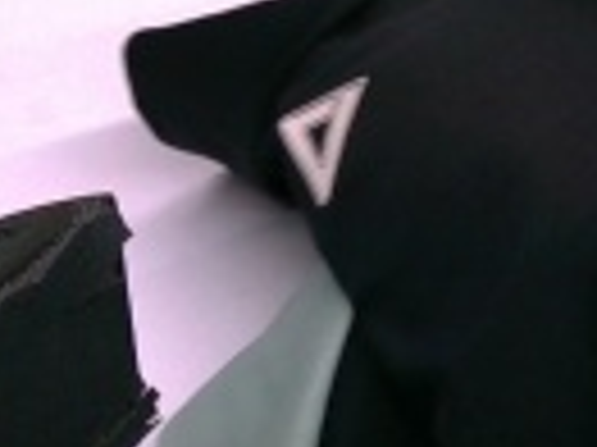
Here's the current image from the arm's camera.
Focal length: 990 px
Check if the spot at x=576, y=198 is closer to camera than the spot at x=280, y=371. Yes or no? Yes.
The spot at x=134, y=426 vs the small white triangle logo located at x=321, y=139: is the first one nearer the camera? Yes or no? Yes.
Which has the lower depth value, the garment located at x=581, y=193 or the spot at x=129, y=139? The garment located at x=581, y=193.
distance from camera to the spot at x=544, y=431? Round it. 15 centimeters.
Depth estimate for the spot at x=189, y=389, please. Round it. 25 centimeters.
